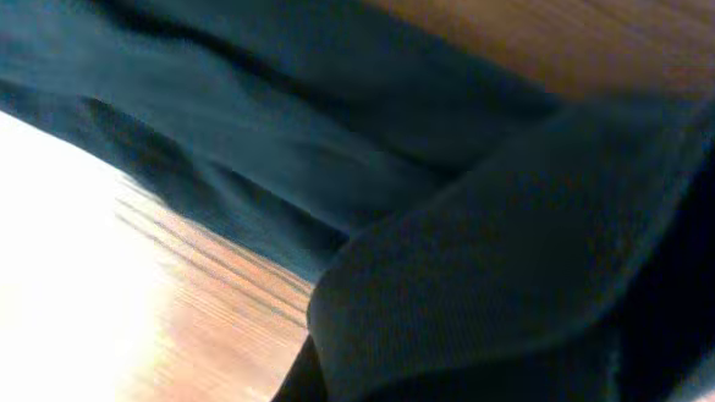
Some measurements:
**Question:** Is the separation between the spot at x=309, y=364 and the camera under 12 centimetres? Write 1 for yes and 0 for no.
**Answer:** 1

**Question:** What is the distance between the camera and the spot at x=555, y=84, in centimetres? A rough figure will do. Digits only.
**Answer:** 13

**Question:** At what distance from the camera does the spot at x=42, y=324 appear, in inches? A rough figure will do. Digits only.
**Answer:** 10

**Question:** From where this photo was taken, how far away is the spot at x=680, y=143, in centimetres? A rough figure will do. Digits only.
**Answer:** 11

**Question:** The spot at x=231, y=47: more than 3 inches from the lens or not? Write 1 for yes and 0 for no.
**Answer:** 1

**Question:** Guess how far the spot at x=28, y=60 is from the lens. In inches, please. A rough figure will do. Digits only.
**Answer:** 6

